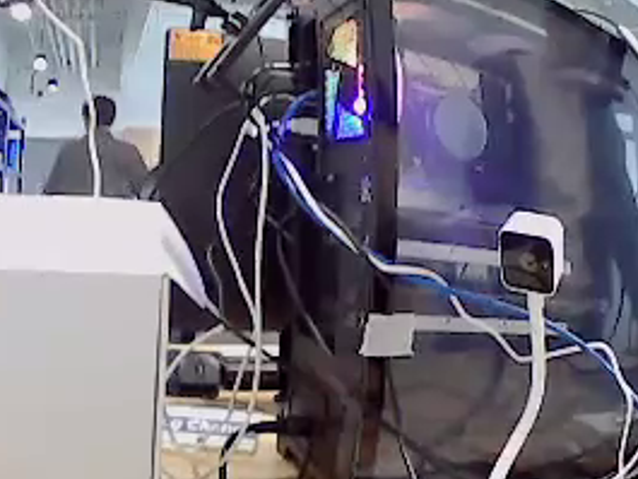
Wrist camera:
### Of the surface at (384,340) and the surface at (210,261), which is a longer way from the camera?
the surface at (210,261)

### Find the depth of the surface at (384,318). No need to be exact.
49 centimeters

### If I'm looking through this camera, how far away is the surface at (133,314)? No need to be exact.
47 centimeters

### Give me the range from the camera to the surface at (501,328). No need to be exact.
53 centimeters

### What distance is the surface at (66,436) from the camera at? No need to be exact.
46 centimeters

